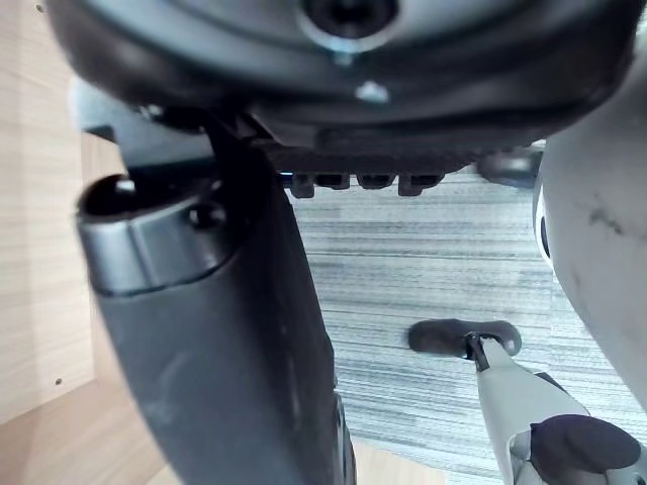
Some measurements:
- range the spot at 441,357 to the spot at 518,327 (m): 0.140
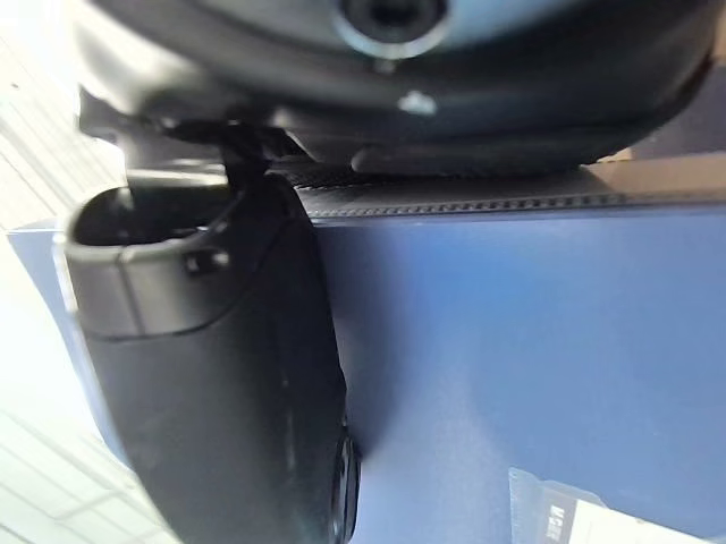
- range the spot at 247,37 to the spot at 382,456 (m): 0.104
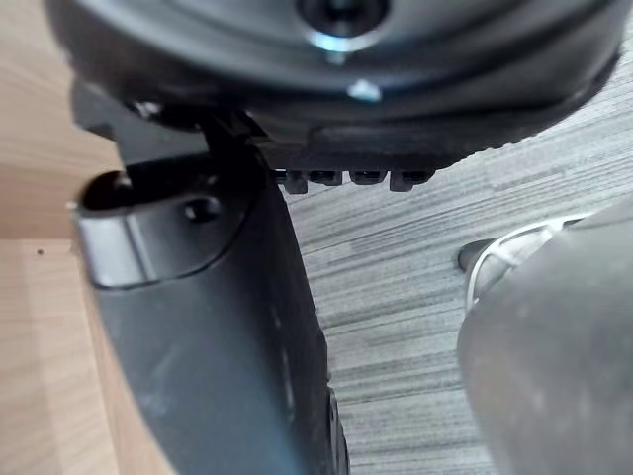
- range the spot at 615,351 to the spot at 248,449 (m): 0.115
